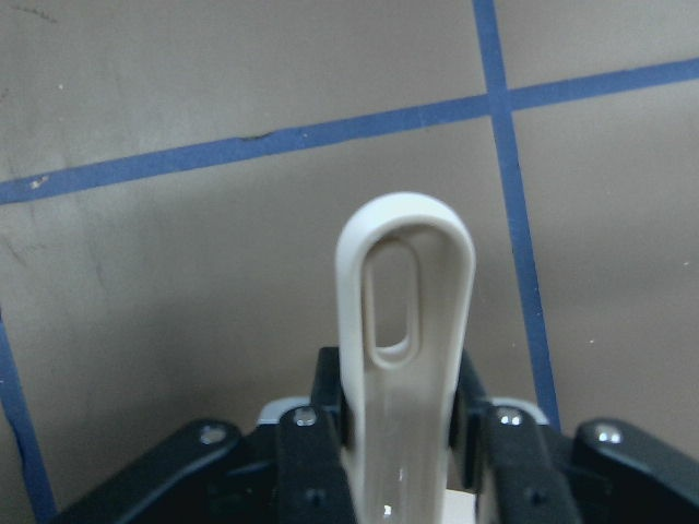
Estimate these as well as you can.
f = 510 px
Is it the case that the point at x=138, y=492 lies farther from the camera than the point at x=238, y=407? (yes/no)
no

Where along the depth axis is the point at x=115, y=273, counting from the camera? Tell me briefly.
Maybe 21.6 cm.

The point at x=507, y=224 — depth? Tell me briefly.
Around 23.2 cm.

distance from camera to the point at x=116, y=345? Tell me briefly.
Estimated at 21.8 cm.

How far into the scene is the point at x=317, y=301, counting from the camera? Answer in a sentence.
It's 22.5 cm away.

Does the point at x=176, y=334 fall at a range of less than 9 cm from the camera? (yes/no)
no

